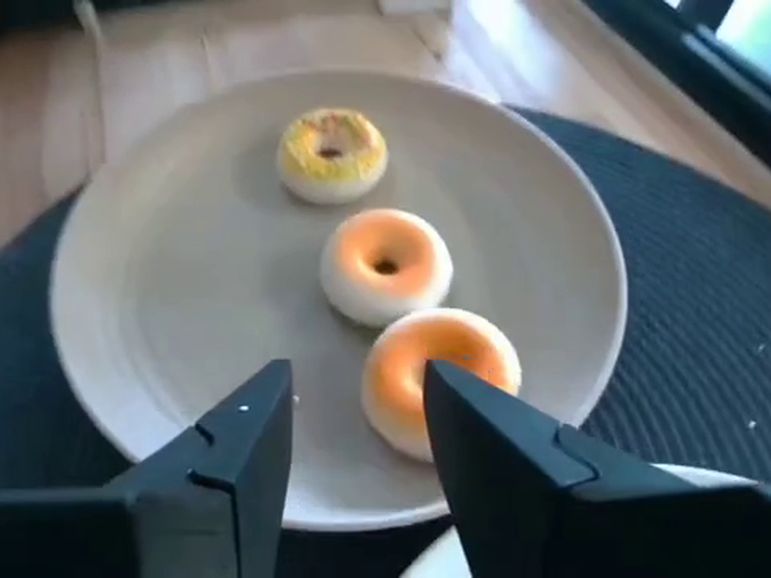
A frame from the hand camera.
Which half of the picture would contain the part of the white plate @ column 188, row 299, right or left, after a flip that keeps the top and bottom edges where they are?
right
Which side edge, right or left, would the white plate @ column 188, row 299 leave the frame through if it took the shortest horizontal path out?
left
